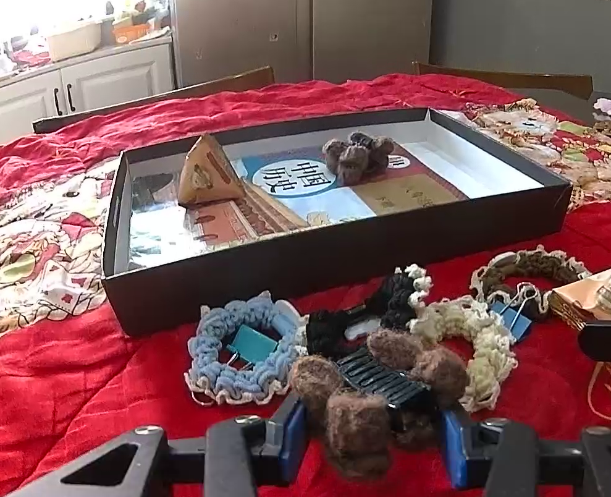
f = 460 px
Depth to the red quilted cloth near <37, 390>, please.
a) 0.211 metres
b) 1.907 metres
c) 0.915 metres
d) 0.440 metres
a)

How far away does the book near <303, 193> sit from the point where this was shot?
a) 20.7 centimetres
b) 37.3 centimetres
b)

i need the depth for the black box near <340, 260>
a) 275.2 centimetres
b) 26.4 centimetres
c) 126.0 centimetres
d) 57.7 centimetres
b)

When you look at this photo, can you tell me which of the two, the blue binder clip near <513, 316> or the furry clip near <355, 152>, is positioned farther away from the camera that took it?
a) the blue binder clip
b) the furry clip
b)

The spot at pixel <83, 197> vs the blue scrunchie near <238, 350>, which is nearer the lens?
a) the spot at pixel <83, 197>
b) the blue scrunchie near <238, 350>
b)

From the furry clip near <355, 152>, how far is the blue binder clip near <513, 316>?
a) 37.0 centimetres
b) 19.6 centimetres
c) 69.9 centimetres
b)

